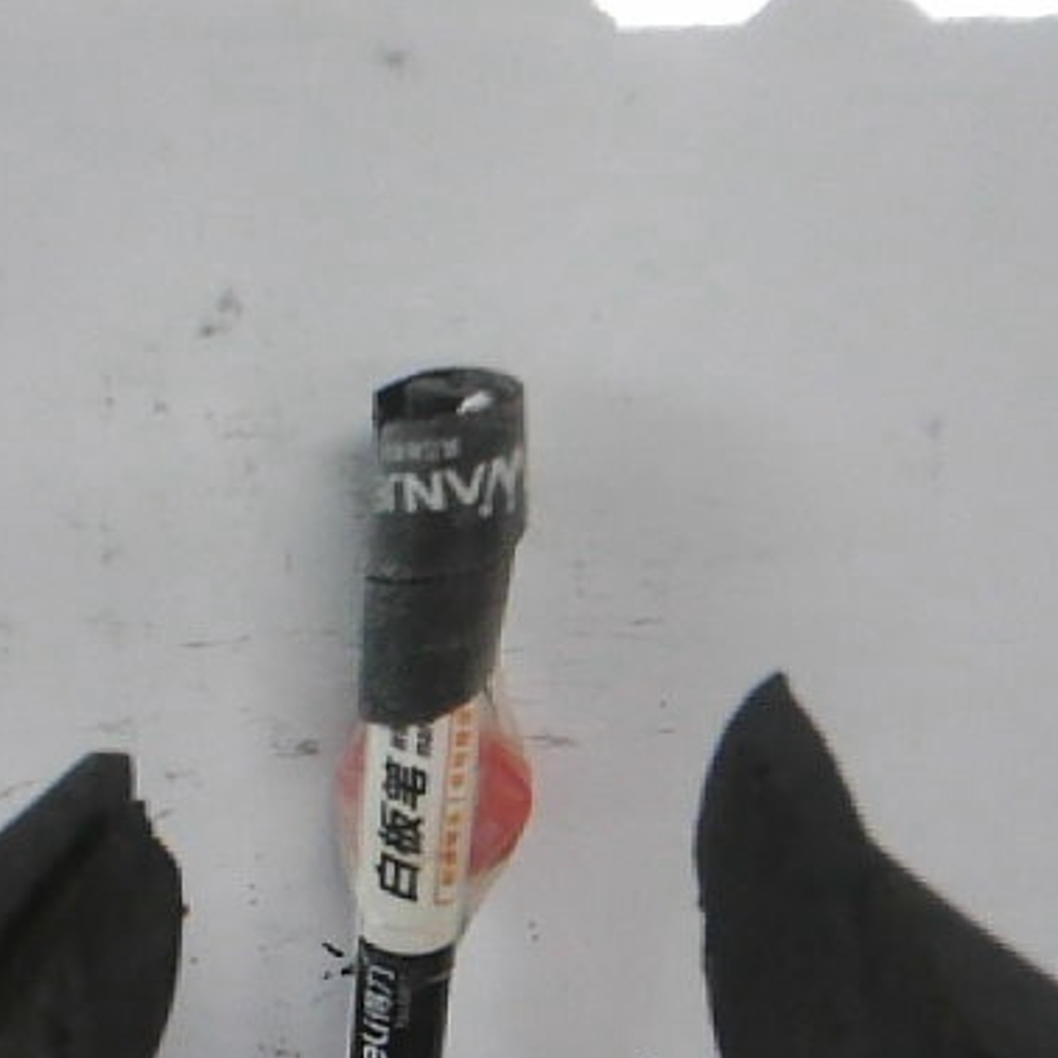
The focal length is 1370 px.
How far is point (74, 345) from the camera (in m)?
0.197
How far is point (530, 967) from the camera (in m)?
0.231
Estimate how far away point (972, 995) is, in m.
0.079
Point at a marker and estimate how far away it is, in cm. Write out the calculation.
Location: (438, 751)
Edge pixels: (345, 782), (527, 781)
Span in pixels = √((527 − 345)² + (782 − 781)²) = 182 px
Physical span ≈ 2.7 cm
Distance = focal length × physical span / span in pixels = 1370 × 2.7 / 182 = 20.3 cm
